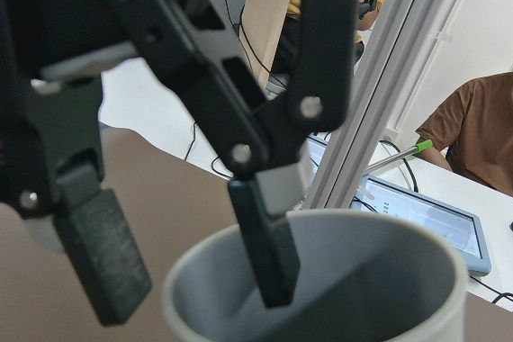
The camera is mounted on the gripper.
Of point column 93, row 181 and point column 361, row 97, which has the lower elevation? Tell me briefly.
It's point column 361, row 97.

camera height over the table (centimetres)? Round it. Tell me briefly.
The camera is at 37 centimetres.

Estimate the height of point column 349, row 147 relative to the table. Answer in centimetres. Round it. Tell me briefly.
Its height is 15 centimetres.

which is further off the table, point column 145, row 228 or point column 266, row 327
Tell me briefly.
It's point column 266, row 327.

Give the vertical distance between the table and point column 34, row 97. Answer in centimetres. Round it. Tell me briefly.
It's 31 centimetres up.

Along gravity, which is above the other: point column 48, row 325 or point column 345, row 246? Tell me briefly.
Point column 345, row 246 is higher.

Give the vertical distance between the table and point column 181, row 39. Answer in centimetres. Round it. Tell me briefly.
Its height is 34 centimetres.

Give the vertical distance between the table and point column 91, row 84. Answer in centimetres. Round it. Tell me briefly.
Its height is 31 centimetres.

